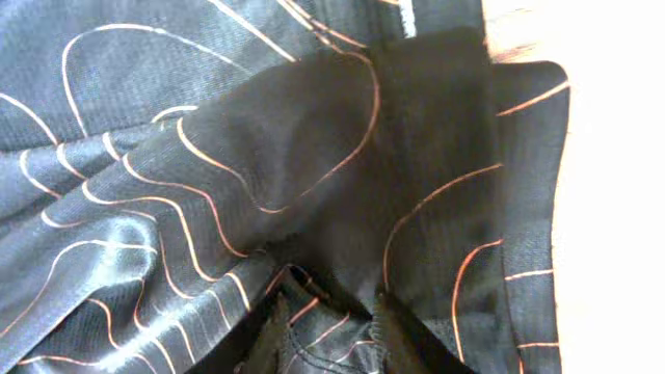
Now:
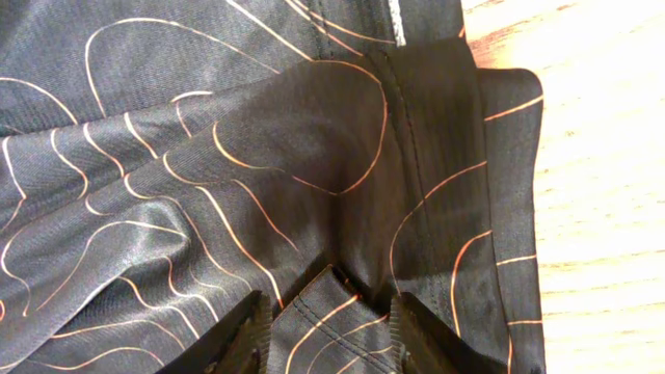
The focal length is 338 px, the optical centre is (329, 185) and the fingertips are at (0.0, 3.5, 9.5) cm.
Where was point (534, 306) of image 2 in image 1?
[550, 327]
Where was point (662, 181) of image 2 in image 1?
out of view
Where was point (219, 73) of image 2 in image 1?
[210, 86]
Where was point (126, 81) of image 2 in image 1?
[107, 94]
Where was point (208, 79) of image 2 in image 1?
[197, 93]
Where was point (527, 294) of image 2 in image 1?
[541, 313]
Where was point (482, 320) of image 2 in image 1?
[488, 340]
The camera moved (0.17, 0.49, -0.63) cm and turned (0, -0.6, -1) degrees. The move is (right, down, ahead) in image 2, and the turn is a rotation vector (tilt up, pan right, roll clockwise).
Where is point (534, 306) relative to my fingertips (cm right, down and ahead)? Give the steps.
Match in image 1: (550, 327)
Lens distortion: small
Corrected for the turn = (550, 327) rotated by (0, 0.6, 1) degrees = (553, 332)
Disparity in y = 332 − 306 = 26 px
Pixels from centre = 332 − 185 = 147 px
Depth = (focal length × move down − pixels from centre × move ahead) ÷ disparity = (338 × 0.49 − 147 × (-0.63)) ÷ 26 = (165.62 − (-92.61)) ÷ 26 = 258.23 ÷ 26 = 9.9 cm
Right of the camera = (x − centre x) × depth ÷ focal length = (534 − 329) × 9.9 ÷ 338 = 6.0 cm
Down from the camera = (y − centre y) × depth ÷ focal length = (306 − 185) × 9.9 ÷ 338 = 3.5 cm
Offset = (right, down, depth) − fingertips = (6.0, 3.5, 9.9) − (0.0, 3.5, 9.5) = (6.0, 0.0, 0.4) cm
Between the fingers? no
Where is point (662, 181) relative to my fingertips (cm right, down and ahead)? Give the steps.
Match in image 1: out of view, so can't triangulate
Estimated depth ≈ 9.1 cm
Right of the camera = (x − centre x) × depth ÷ focal length = (662 − 329) × 9.1 ÷ 338 = 9.0 cm
Down from the camera = (y − centre y) × depth ÷ focal length = (181 − 185) × 9.1 ÷ 338 = -0.1 cm
Offset = (right, down, depth) − fingertips = (9.0, -0.1, 9.1) − (0.0, 3.5, 9.5) = (9.0, -3.6, -0.4) cm
Between the fingers? no
